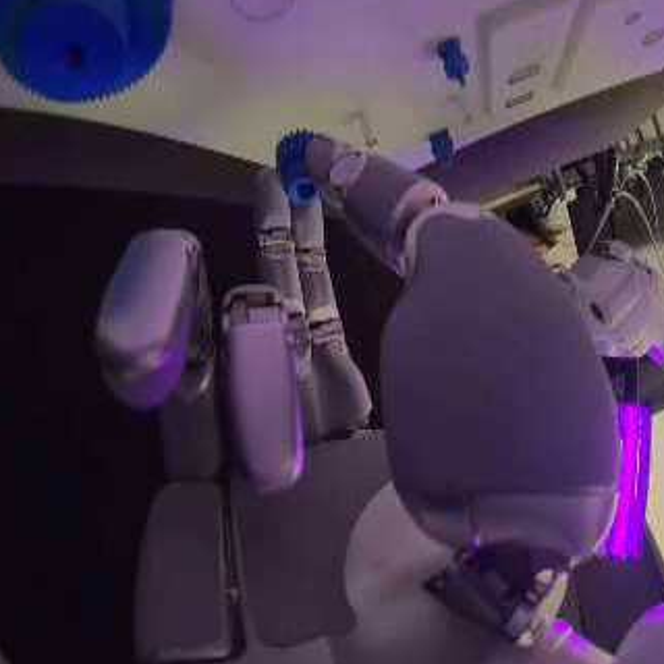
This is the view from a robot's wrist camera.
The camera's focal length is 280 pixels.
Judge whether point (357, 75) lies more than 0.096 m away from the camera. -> Yes.
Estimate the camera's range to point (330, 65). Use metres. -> 0.11 m.
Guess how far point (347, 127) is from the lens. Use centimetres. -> 17 cm.
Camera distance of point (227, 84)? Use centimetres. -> 11 cm.
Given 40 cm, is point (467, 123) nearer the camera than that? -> Yes.
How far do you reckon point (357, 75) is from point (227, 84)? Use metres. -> 0.07 m.
